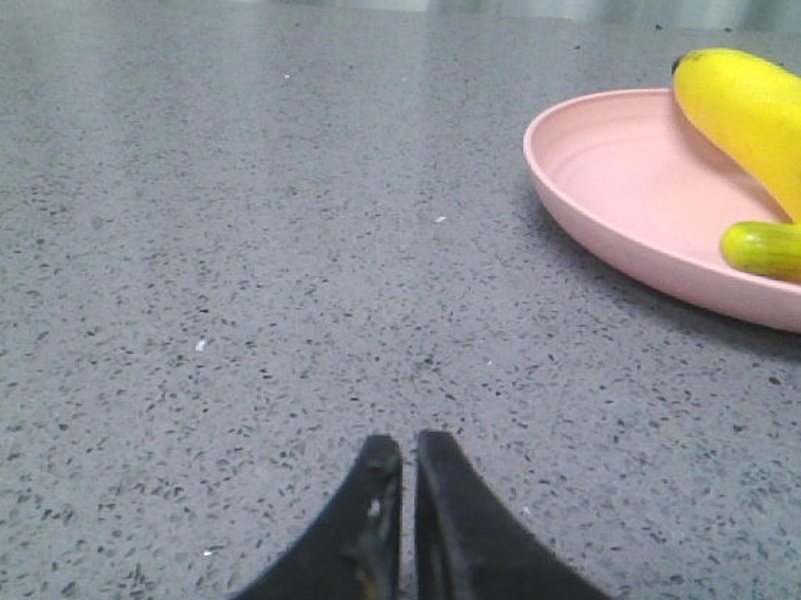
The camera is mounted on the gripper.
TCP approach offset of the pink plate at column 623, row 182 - 9.0 inches
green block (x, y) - not in this picture
